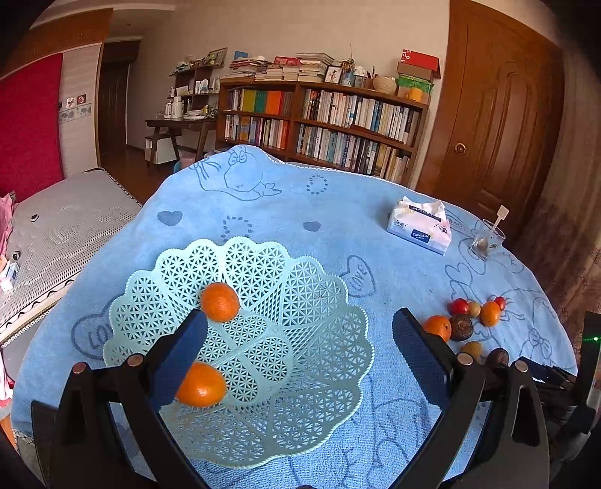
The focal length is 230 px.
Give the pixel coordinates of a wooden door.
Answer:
[500,112]

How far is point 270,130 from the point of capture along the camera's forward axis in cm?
158.9

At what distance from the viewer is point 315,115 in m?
1.360

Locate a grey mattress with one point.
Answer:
(56, 233)

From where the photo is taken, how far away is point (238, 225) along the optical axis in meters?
0.347

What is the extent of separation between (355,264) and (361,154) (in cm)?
118.8

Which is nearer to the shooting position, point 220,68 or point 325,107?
point 325,107

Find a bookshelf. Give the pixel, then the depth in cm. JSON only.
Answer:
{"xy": [319, 120], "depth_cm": 135.8}

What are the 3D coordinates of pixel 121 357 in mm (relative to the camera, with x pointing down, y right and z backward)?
(83, -133, -121)

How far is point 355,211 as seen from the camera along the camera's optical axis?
1.505 feet

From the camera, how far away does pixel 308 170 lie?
0.552 meters

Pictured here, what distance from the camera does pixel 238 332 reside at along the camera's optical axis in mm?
210

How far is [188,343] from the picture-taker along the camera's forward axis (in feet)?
0.285

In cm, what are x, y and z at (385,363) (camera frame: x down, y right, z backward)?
(12.3, 9.2, -20.7)

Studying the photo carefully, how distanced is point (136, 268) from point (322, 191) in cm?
40.4

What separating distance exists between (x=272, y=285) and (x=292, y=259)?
37 millimetres

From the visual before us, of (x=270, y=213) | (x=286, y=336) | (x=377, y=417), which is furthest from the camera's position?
(x=270, y=213)

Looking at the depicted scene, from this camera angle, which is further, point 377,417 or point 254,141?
point 254,141

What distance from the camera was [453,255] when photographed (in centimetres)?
38.9

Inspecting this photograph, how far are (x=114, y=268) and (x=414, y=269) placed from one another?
1.361 ft

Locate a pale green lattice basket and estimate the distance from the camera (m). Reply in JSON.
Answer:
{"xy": [322, 338], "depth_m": 0.206}
